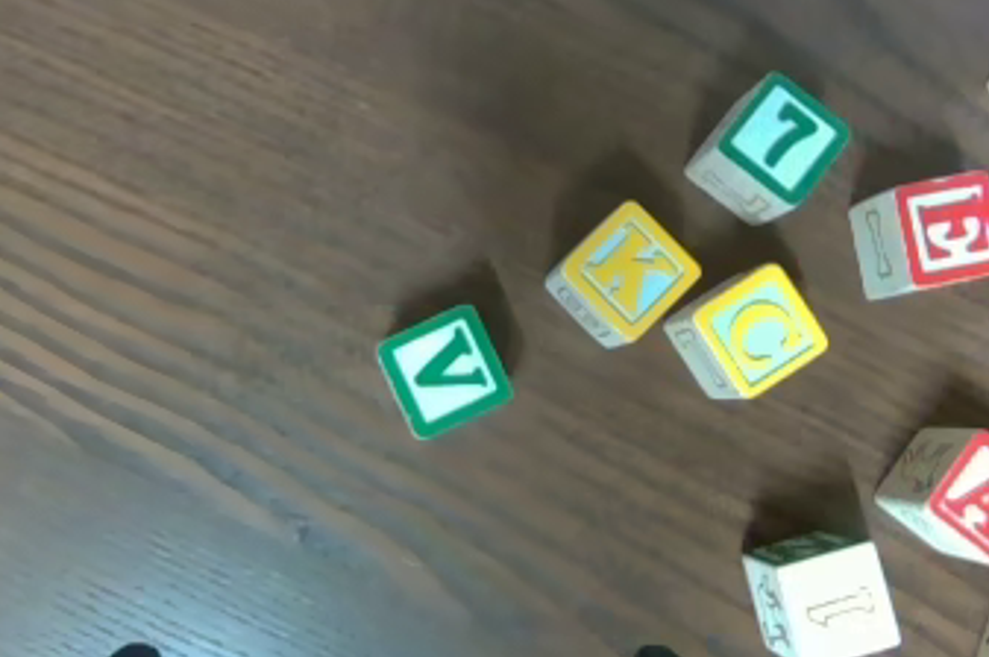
Q: How wide must the gripper open to fit around the yellow-faced cube near (623, 277), in centimetres?
A: 3.4 centimeters
